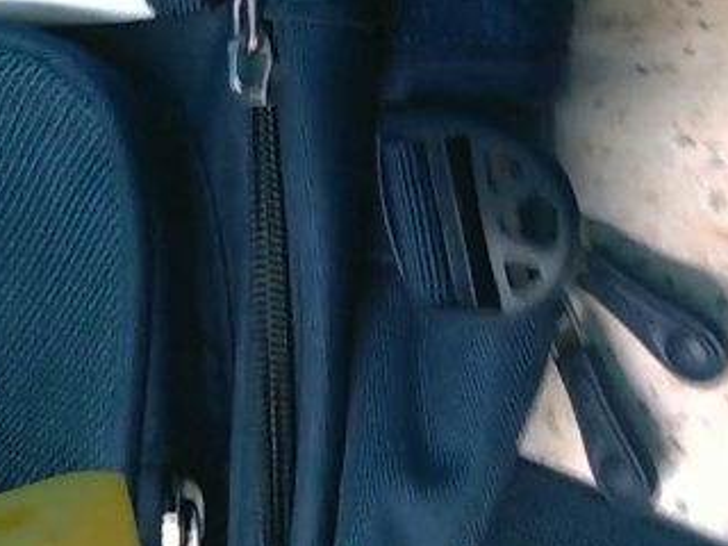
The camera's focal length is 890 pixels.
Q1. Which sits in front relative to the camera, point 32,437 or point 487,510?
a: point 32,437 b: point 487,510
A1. b

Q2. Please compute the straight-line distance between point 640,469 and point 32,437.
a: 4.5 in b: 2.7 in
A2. a

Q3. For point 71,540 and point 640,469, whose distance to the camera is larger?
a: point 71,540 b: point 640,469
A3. b

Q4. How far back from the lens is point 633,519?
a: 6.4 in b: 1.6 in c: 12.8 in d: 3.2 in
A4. a

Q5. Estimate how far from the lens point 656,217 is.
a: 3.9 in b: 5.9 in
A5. b

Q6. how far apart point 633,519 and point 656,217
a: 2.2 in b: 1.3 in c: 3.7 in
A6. a

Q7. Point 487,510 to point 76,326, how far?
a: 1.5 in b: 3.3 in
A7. b

